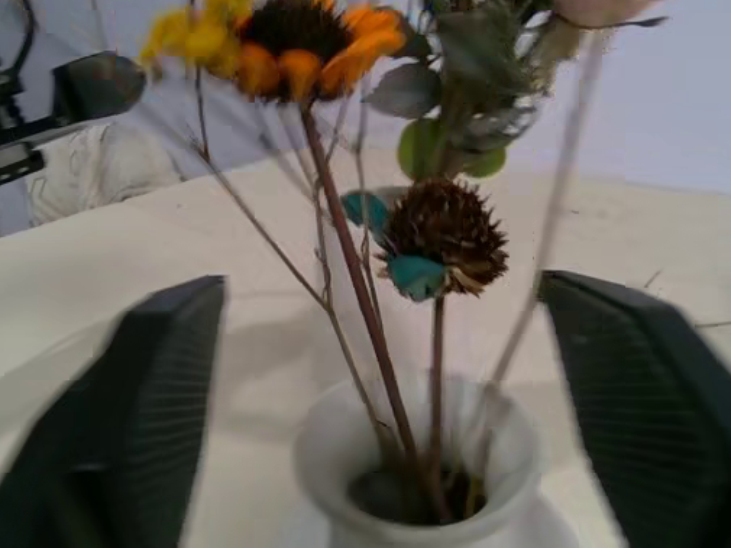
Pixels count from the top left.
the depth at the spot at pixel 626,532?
roughly 7.7 cm
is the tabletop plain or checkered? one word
Plain
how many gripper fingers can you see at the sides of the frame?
Two gripper fingers are visible.
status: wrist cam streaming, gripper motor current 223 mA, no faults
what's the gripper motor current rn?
The gripper motor current is 223 mA.
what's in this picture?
A white vase of mixed flowers and stems stands on a pale table between two dark, blurry gripper fingers.
